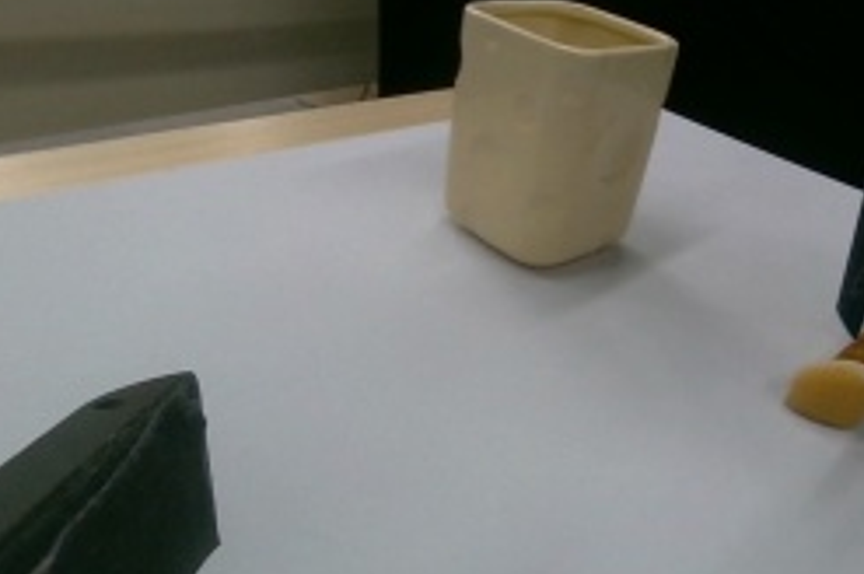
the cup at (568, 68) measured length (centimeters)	13.6
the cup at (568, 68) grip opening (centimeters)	9.4
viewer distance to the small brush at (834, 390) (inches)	12.0
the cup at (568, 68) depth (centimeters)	31.7
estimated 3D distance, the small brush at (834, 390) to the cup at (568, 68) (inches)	6.7
